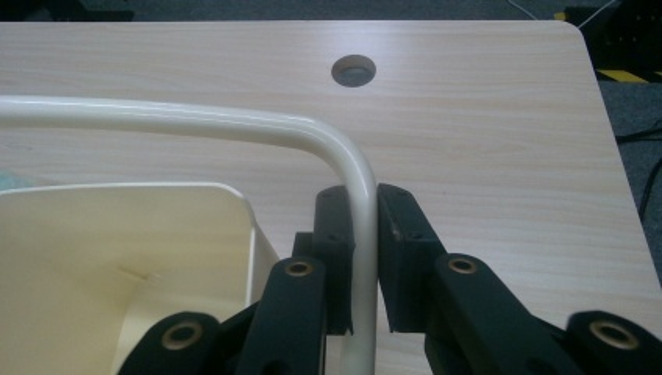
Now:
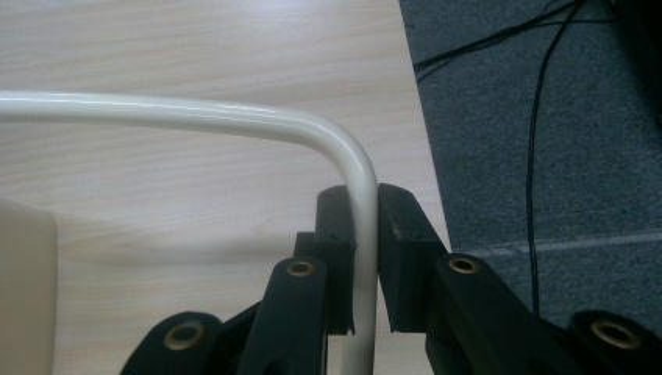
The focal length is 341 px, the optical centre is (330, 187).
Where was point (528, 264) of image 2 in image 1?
out of view
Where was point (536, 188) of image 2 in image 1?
hidden
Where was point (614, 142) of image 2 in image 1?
out of view
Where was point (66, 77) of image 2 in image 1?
[306, 154]
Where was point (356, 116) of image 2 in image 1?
[582, 245]
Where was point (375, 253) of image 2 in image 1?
on the gripper
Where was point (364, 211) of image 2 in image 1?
moved
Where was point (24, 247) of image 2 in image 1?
hidden
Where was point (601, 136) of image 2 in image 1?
out of view
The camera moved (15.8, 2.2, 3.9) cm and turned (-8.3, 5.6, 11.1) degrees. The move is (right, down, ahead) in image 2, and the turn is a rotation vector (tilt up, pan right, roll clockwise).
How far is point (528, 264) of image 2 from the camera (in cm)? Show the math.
In image 1: out of view, so can't triangulate
Depth ≈ 80.8 cm
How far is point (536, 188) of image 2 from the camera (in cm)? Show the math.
In image 1: hidden, so can't triangulate
Depth ≈ 85.8 cm
